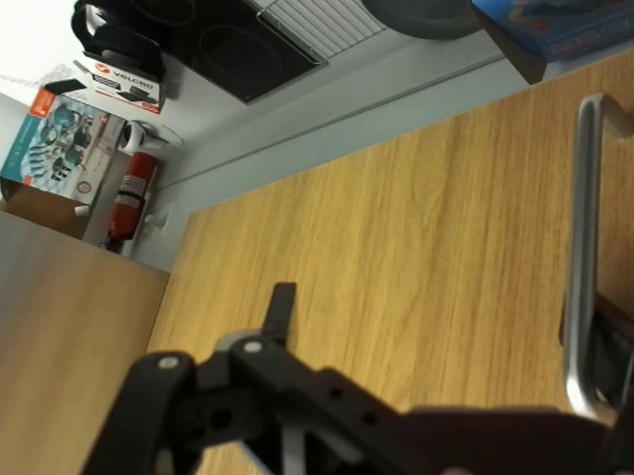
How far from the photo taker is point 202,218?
0.486m

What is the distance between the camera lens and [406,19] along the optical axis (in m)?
0.839

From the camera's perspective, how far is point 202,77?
122.2cm

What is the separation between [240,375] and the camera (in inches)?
4.33

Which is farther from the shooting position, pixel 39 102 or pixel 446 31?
pixel 39 102

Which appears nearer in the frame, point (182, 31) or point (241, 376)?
point (241, 376)

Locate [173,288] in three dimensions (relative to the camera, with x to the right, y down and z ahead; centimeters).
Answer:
(-14.0, 5.0, 47.6)

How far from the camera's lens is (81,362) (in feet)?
1.369

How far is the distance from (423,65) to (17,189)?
1.187 metres

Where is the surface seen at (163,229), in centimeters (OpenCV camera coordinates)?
(-50.2, -2.5, 160.0)

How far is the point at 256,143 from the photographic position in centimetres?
129.5

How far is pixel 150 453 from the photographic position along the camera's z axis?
0.083m

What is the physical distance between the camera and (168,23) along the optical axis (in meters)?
1.050

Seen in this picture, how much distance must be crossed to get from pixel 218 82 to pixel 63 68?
466 mm

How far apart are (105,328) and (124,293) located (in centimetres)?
3.6

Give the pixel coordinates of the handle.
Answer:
[586, 243]

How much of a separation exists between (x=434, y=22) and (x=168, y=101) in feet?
2.742

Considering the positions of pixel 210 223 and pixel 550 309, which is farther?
pixel 210 223
